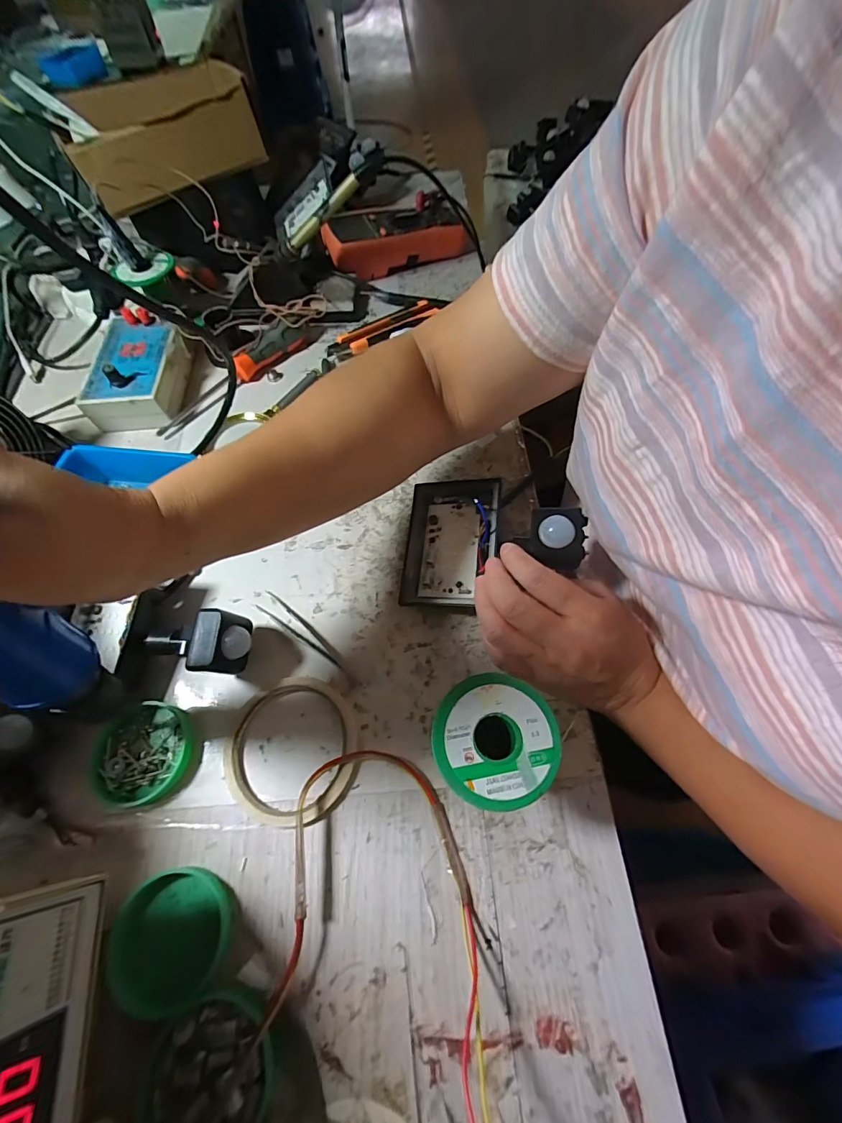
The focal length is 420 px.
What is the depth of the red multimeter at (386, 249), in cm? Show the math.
Opposite edges: (327, 252), (466, 230)
Real size ≈ 18.8 cm
Size in the image = √((466 − 327)² + (252 − 230)²) = 141 px
Depth = focal length × real size ÷ size in the image = 420 × 18.8 ÷ 141 = 56.0 cm
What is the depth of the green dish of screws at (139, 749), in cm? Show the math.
Opposite edges: (146, 701), (146, 807)
Real size ≈ 7.4 cm
Size in the image = 807 − 701 = 106 px
Depth = focal length × real size ÷ size in the image = 420 × 7.4 ÷ 106 = 29.3 cm
